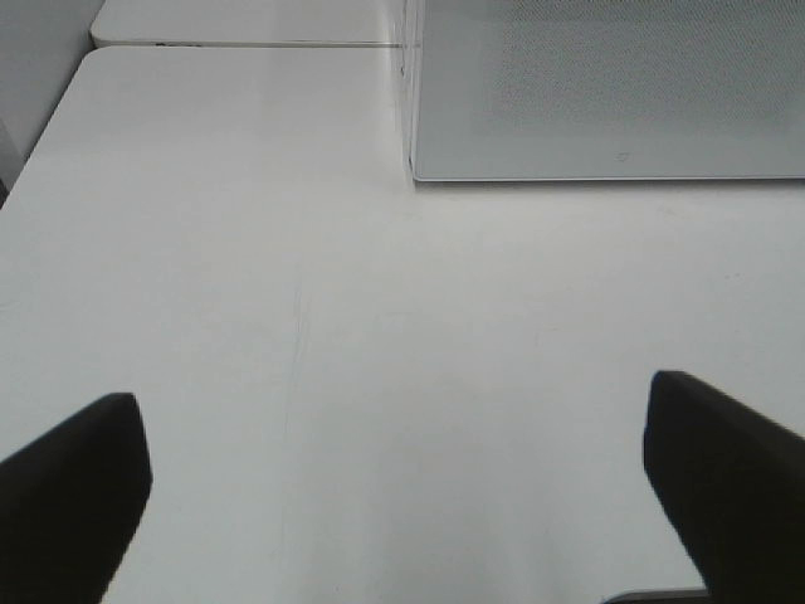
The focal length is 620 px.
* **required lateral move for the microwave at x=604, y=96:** right
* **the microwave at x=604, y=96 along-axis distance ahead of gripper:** 38.6 centimetres
